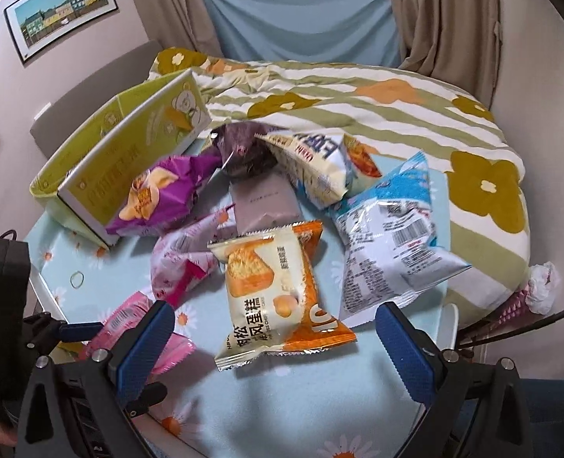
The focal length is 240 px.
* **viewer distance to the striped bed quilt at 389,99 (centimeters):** 69.5
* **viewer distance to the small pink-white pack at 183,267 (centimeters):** 19.8
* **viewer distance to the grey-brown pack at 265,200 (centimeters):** 23.4
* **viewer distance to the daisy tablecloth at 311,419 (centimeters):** 14.0
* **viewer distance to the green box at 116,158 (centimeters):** 24.3
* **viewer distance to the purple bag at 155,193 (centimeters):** 21.1
